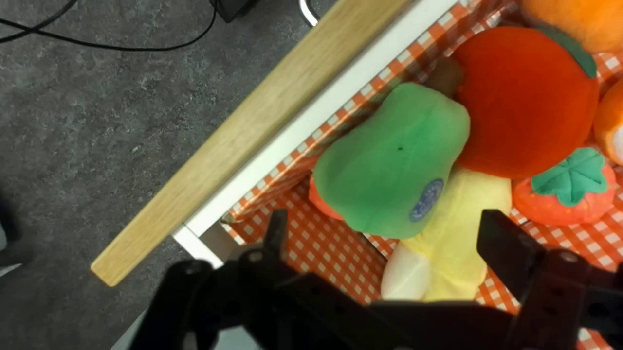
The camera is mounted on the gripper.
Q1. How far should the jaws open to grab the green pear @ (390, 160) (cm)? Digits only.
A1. 5.5

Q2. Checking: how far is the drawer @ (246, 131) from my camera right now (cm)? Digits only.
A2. 15.4

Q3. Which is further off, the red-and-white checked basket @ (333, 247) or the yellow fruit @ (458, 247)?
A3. red-and-white checked basket

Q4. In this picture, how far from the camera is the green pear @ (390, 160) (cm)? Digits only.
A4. 16.6

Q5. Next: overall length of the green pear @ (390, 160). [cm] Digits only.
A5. 7.8

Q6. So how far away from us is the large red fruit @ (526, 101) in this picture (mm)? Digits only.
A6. 169

